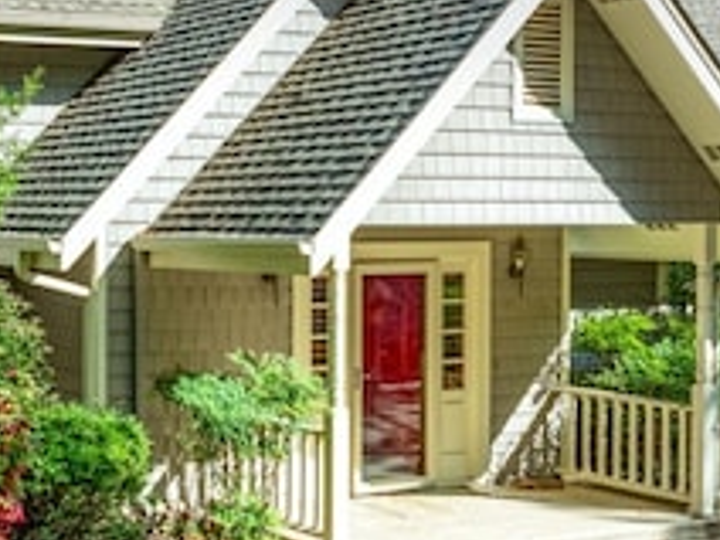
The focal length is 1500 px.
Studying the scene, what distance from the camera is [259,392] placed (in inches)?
452

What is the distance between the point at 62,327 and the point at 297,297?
6.75 feet

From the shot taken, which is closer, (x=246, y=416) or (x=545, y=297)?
(x=246, y=416)

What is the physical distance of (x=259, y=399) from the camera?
11.5m

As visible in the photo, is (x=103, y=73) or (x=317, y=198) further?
(x=103, y=73)

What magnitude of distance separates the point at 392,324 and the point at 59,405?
15.1 feet

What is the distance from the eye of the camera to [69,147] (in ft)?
41.6

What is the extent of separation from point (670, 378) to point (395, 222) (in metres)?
3.98

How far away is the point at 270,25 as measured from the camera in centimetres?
1248

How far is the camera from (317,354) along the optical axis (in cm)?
1337

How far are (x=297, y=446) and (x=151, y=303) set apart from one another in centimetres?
190

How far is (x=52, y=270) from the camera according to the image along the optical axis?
11441 millimetres

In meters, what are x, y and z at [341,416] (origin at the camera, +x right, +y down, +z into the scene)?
(-0.15, 1.06, 11.08)

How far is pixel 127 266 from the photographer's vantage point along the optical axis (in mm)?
12726

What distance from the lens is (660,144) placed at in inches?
510

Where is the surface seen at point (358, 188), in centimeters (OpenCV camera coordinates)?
(-2, -57, 1060)

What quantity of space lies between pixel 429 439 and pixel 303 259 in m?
4.60

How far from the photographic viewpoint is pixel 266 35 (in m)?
12.5

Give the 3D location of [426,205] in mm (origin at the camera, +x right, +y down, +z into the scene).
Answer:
(478, -490, 11648)

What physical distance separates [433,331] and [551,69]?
3.17 meters

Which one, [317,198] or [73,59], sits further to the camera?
[73,59]
